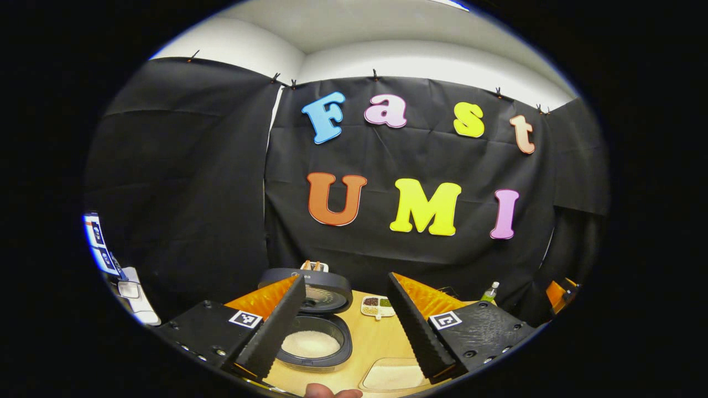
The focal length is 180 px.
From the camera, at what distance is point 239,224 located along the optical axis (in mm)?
824

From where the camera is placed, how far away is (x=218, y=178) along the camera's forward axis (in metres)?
0.69

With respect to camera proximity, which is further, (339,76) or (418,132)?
(339,76)

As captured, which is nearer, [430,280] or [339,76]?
[430,280]

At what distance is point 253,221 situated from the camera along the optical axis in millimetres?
901

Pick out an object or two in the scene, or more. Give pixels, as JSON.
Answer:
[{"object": "pale wood-toned table", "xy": [376, 337]}, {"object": "open black rice cooker", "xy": [315, 342]}]

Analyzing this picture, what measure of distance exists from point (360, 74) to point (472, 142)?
80.5 cm

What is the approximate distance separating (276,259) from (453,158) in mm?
1200

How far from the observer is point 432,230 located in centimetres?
78.3

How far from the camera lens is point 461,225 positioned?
74.1 cm

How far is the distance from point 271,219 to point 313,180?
14.81 inches

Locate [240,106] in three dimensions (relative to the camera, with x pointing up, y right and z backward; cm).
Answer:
(59.0, -61.3, -67.9)

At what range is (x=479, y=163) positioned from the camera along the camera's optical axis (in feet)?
2.31

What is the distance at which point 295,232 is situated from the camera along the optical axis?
0.94m

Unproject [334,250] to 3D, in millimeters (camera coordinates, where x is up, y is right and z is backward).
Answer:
(-291, -96, -900)

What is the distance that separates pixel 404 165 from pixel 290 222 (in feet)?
2.31

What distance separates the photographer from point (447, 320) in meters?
0.06
